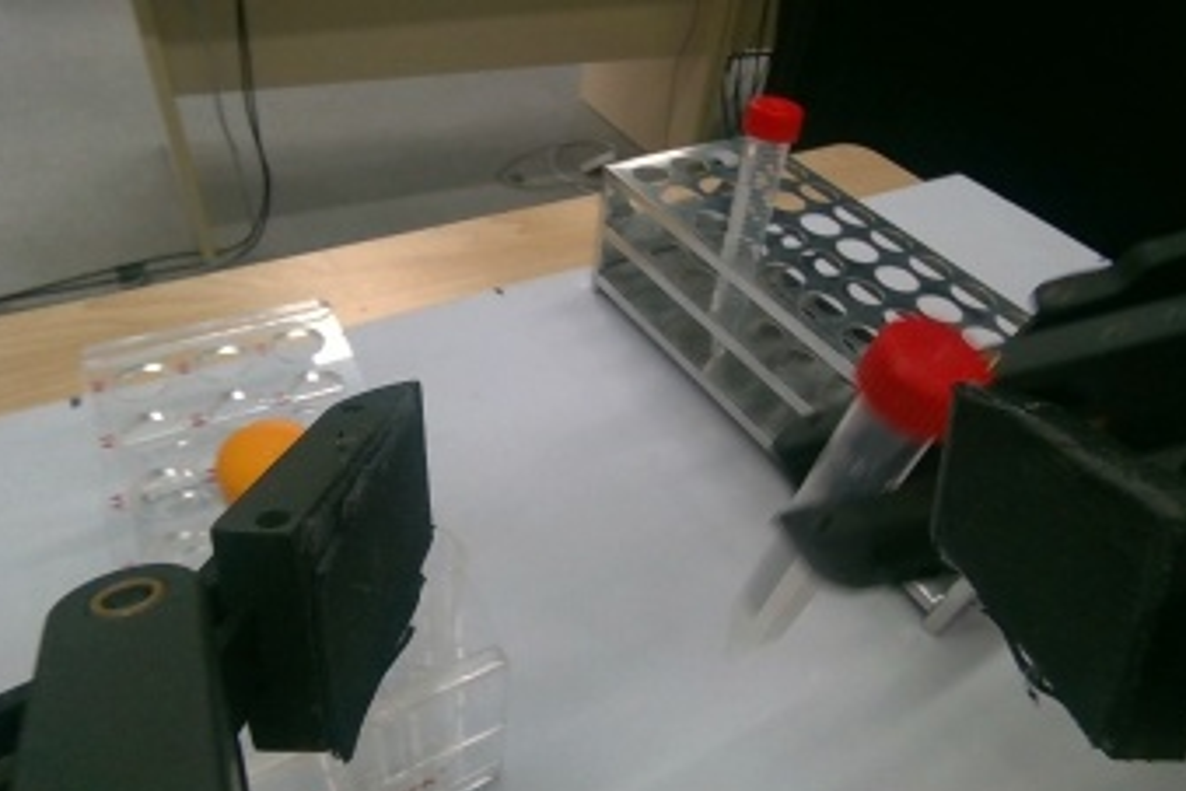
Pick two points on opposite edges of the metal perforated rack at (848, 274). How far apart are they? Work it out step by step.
True size ≈ 11.9 cm
Edges: (714, 396), (846, 198)
Size in the image = √((846 − 714)² + (396 − 198)²) = 238 px
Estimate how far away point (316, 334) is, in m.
0.260
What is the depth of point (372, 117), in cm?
209.5
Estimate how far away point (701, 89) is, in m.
1.759
